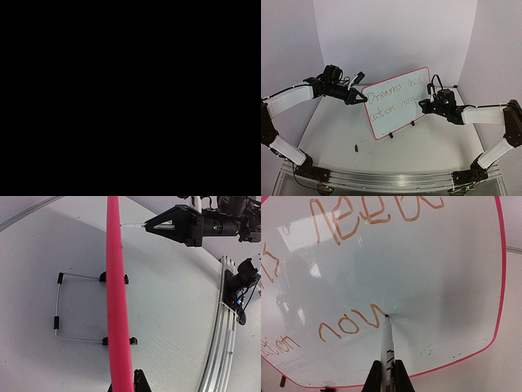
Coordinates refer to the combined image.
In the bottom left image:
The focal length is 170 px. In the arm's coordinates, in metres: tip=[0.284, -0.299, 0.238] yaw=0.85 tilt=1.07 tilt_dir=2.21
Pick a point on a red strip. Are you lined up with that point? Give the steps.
Red strip: at (118, 323)
Going straight down, the gripper lands at: (88, 382)
Offset right in the picture ≈ -0.023 m (measured parallel to the ground, though from here the point appears right of the landing spot)
Offset up in the picture ≈ 0.014 m
Picture right, in the arm's axes = (cos(yaw), sin(yaw)) = (cos(0.85), sin(0.85)) = (0.660, 0.751)
Picture up, in the arm's axes = (-sin(yaw), cos(yaw)) = (-0.751, 0.660)
Move = offset right * picture right + offset up * picture up = -0.023 * (0.660, 0.751) + 0.014 * (-0.751, 0.660) = (-0.026, -0.008) m
Goal = tip + move = (0.284, -0.299) + (-0.026, -0.008) = (0.258, -0.307) m
Length of the move = sqrt((-0.026)^2 + (-0.008)^2) = 0.027 m
Lined up (within 0.02 m)? 0.027 >= 0.02, so no
